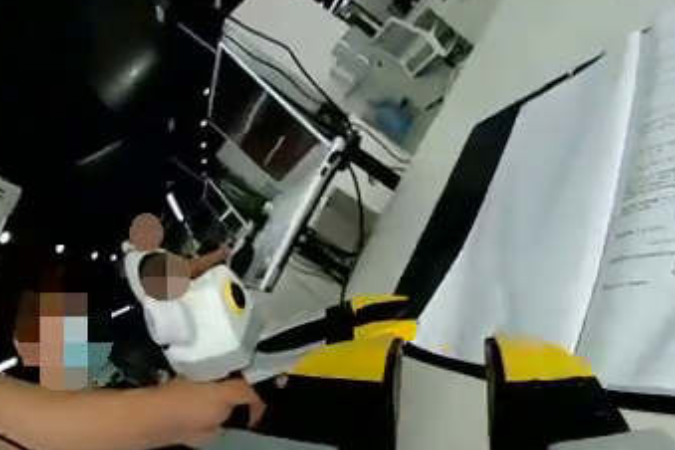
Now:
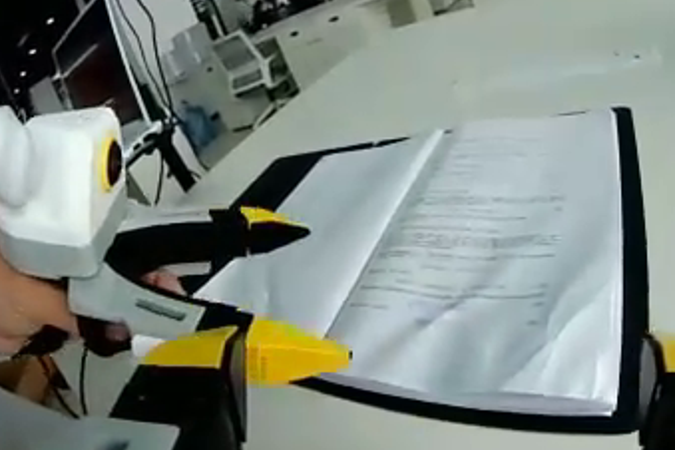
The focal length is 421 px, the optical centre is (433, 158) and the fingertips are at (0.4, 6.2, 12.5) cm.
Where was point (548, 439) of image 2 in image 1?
out of view
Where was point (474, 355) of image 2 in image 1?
out of view
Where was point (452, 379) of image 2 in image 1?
out of view
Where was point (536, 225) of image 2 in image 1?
out of view
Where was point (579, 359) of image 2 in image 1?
out of view
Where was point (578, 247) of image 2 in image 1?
out of view
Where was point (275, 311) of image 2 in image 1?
[515, 318]
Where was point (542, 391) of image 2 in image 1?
out of view
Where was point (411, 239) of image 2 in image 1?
[654, 182]
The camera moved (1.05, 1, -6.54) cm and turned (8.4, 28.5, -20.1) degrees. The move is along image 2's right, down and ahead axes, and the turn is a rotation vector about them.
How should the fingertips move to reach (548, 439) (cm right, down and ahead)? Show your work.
Same point in image 1: out of view, so can't triangulate
Depth by eye ≈ 16.4 cm
Right of the camera ≈ 5.5 cm
Down from the camera ≈ 13.5 cm
From the fingertips = (right, down, depth) - fingertips = (5.5, 13.5, 16.4) - (0.4, 6.2, 12.5) = (5.1, 7.3, 3.9) cm
If I closed now, would that point be between the fingertips? no
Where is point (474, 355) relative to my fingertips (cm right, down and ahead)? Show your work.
Same point in image 1: out of view, so can't triangulate
Depth by eye ≈ 20.9 cm
Right of the camera ≈ 2.2 cm
Down from the camera ≈ 10.6 cm
From the fingertips = (right, down, depth) - fingertips = (2.2, 10.6, 20.9) - (0.4, 6.2, 12.5) = (1.8, 4.4, 8.4) cm
If I closed now, would that point be between the fingertips? no
